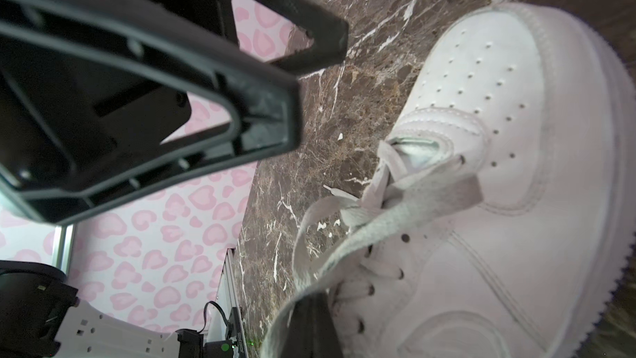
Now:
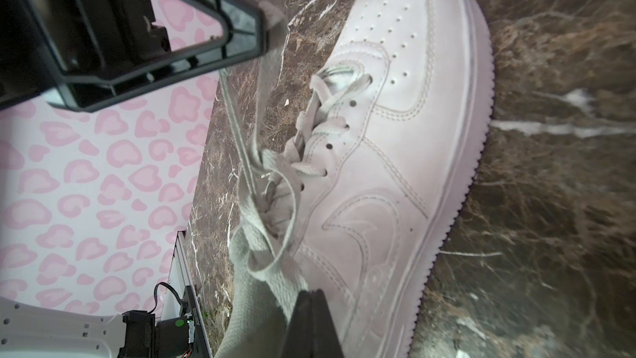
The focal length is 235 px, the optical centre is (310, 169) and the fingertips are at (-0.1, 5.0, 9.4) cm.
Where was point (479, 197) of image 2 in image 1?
[629, 306]
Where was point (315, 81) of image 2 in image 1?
[385, 150]
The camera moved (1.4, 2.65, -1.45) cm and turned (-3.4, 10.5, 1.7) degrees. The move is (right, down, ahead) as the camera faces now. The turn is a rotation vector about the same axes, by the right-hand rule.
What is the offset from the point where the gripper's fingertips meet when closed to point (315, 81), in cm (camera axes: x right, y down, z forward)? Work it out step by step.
In image 1: (385, 150)
Lens distortion: small, but non-square pixels can throw off triangulation
Depth ≈ 15.5 cm
Right of the camera ≈ 0.3 cm
Down from the camera ≈ -5.5 cm
Offset = (right, down, depth) − fingertips = (0.3, -5.5, 15.5) − (-0.1, 5.0, 9.4) = (0.4, -10.5, 6.1) cm
Would the fingertips close on that exact spot? no
